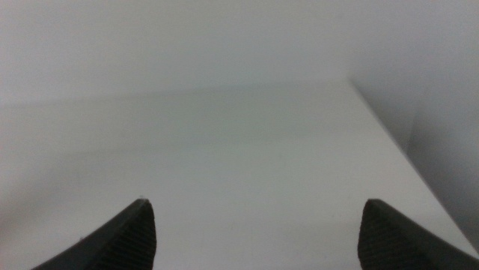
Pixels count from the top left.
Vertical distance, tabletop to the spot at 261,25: 108 mm
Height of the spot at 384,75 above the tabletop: 0 mm
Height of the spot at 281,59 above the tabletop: 47 mm
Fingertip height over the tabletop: 172 mm
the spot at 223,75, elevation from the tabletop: 22 mm
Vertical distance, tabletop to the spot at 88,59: 67 mm
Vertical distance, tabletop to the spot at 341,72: 15 mm
